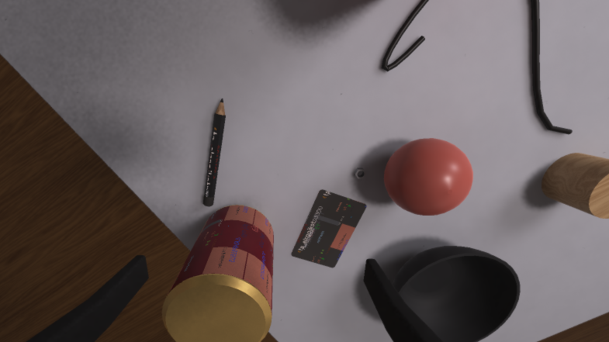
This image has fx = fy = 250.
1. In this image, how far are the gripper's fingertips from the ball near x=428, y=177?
Around 14.6 cm, I'd say.
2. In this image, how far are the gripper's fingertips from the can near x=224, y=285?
Around 4.8 cm, I'd say.
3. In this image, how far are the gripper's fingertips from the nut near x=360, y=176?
Around 16.2 cm, I'd say.
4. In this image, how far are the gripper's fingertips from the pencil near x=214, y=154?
Around 13.7 cm, I'd say.
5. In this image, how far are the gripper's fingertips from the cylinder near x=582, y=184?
Around 30.2 cm, I'd say.
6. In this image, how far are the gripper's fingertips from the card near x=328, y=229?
Around 16.1 cm, I'd say.
